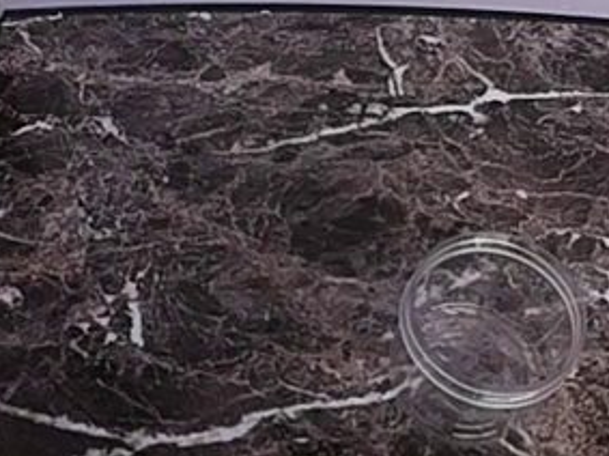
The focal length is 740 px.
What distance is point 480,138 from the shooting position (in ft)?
1.496

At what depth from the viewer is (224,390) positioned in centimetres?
35.1

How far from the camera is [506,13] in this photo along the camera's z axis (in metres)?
0.564

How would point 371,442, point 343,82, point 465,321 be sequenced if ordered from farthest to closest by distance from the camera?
point 343,82, point 465,321, point 371,442

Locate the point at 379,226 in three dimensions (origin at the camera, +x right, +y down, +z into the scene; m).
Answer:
(0.042, -0.001, 0.413)

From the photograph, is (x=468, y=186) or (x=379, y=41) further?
(x=379, y=41)

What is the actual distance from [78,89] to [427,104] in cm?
23.0

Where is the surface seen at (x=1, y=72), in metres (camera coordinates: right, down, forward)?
(-0.212, -0.105, 0.477)

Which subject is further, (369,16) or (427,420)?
(369,16)

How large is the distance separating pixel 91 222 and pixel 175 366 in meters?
0.103

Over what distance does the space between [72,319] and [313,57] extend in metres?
0.241

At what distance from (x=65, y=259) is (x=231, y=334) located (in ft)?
0.338

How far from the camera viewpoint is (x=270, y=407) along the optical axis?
34.8 centimetres

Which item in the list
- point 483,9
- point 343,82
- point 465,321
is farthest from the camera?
point 483,9

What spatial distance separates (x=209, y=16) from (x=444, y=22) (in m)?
0.173

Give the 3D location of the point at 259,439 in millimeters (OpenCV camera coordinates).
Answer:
(-22, 99, 337)

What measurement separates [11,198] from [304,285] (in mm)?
181

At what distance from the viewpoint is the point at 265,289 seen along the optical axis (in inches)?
15.19

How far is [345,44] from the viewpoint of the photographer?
19.83 inches

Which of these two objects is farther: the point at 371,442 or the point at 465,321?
the point at 465,321

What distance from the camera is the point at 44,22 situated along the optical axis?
1.672 ft

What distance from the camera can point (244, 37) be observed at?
50.5 centimetres

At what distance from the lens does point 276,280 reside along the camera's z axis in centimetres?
38.9
